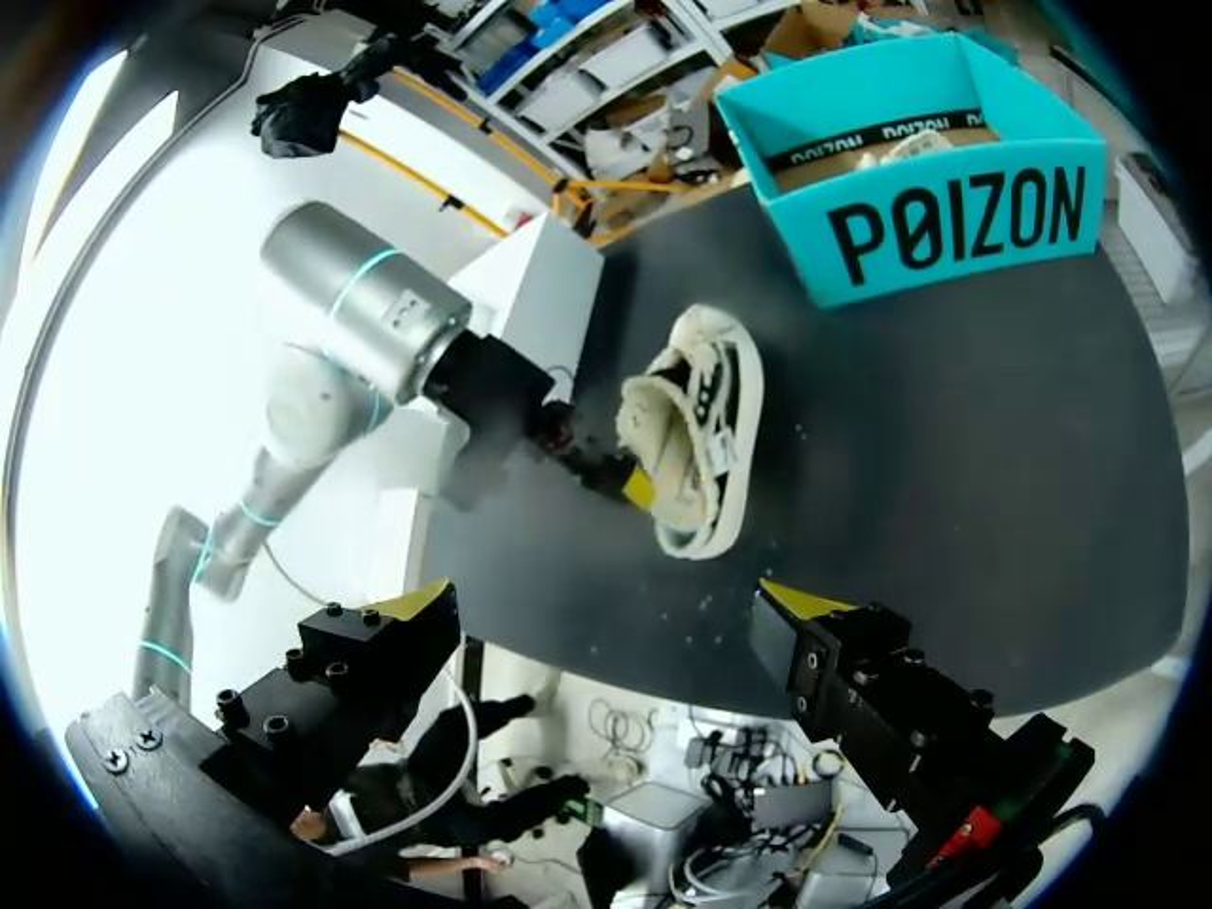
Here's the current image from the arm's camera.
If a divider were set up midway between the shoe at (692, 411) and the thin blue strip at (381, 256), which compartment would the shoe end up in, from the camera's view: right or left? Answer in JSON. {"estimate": "right"}
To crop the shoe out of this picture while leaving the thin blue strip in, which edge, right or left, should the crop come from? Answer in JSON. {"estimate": "right"}
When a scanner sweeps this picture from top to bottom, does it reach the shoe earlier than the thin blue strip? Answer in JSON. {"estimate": "no"}
